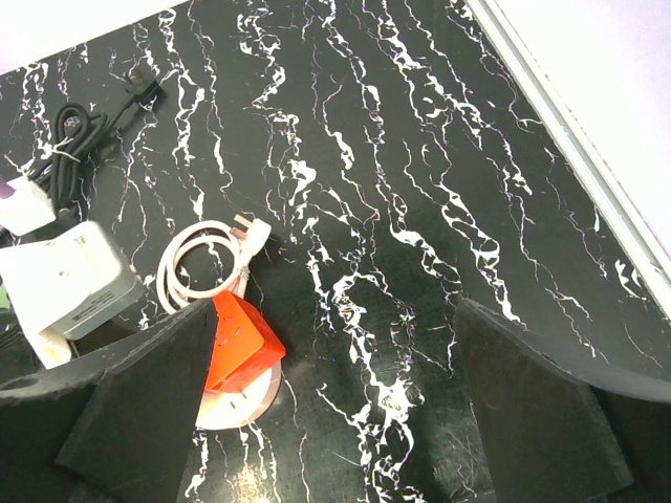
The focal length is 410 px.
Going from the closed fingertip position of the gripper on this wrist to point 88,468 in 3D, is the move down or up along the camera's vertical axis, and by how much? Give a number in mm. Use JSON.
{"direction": "down", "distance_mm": 19}

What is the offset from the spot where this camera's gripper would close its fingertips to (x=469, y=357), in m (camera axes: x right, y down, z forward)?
(0.044, 0.014, -0.014)

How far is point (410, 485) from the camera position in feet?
1.117

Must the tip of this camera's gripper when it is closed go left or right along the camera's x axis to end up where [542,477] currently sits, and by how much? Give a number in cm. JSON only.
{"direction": "right", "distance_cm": 4.5}

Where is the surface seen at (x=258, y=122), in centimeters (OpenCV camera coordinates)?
(-9.9, -16.3, 49.7)

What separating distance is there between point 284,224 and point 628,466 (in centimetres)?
40.1

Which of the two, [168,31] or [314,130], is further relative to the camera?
[168,31]

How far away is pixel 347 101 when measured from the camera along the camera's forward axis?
0.485m

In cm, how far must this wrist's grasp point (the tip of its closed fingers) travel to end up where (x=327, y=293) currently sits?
26.1

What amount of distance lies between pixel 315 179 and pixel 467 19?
277mm

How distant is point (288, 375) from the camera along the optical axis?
0.388 m

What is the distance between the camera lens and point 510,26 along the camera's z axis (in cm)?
48.3

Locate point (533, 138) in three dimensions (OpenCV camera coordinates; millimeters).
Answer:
(203, -123, 428)

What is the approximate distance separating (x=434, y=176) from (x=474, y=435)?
25.2 cm

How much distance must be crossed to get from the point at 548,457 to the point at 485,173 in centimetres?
37.9

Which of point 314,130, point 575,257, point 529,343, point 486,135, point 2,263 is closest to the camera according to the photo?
point 529,343

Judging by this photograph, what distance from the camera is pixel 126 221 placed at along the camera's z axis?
48.1 centimetres

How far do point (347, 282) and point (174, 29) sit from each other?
1.508ft

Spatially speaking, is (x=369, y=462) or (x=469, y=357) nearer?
(x=469, y=357)

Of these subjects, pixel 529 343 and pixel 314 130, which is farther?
pixel 314 130

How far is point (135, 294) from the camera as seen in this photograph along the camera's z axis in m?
0.200

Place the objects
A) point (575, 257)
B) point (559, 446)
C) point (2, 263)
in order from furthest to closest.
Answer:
point (575, 257) → point (2, 263) → point (559, 446)

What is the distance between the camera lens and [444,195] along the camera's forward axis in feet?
1.389

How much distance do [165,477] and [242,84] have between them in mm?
507

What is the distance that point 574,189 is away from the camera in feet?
1.318

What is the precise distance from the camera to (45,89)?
1.917 feet

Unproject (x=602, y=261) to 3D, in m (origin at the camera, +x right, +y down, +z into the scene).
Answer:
(0.242, 0.005, 0.374)
